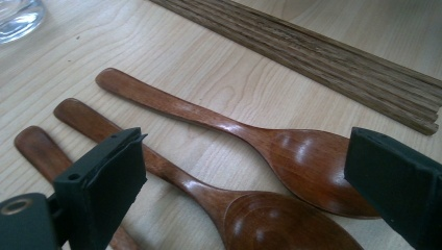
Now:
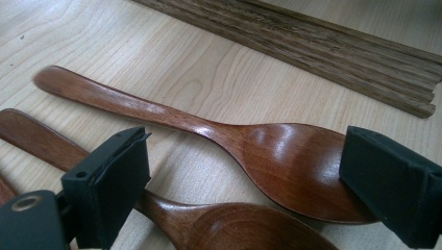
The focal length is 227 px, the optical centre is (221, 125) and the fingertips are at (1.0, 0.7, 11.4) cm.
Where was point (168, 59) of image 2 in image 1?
[205, 67]
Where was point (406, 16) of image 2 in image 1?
[416, 44]
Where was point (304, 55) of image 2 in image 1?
[325, 73]
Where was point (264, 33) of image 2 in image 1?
[290, 51]
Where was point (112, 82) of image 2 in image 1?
[155, 83]
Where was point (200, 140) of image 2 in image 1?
[233, 139]
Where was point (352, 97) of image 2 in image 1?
[366, 112]
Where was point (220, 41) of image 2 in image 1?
[251, 54]
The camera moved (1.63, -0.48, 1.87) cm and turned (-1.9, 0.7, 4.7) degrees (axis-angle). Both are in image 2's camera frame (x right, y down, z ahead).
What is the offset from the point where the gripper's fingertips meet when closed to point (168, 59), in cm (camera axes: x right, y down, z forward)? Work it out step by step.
Match in image 1: (205, 67)
Lens distortion: small
Without the rotation = (205, 67) rotated by (1.9, -0.7, -4.7) degrees = (197, 60)
Disparity in x = 197 - 168 = 29 px
Pixels from centre = 197 - 221 = -24 px
Depth = (focal length * move right - pixels from centre * move ahead) / disparity = (227 * 1.63 - (-24) * 1.87) / 29 = (370.01 - (-44.88)) / 29 = 414.89 / 29 = 14.3 cm
Right of the camera = (x - centre x) * depth / focal length = (168 - 221) * 14.3 / 227 = -3.3 cm
Down from the camera = (y - centre y) * depth / focal length = (59 - 125) * 14.3 / 227 = -4.2 cm
Offset = (right, down, depth) - fingertips = (-3.3, -4.2, 14.3) - (1.0, 0.7, 11.4) = (-4.3, -4.9, 2.9) cm
If I closed now, would that point be between the fingertips? no
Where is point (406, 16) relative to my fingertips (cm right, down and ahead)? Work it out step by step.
Match in image 1: (416, 44)
Lens distortion: small
Without the rotation = (416, 44) rotated by (1.9, -0.7, -4.7) degrees = (406, 21)
Disparity in y = 21 - 16 = 5 px, too small to triangulate
Depth by eye ~ 15.6 cm
Right of the camera = (x - centre x) * depth / focal length = (406 - 221) * 15.6 / 227 = 12.7 cm
Down from the camera = (y - centre y) * depth / focal length = (16 - 125) * 15.6 / 227 = -7.5 cm
Offset = (right, down, depth) - fingertips = (12.7, -7.5, 15.6) - (1.0, 0.7, 11.4) = (11.7, -8.2, 4.2) cm
If I closed now, would that point be between the fingertips? no
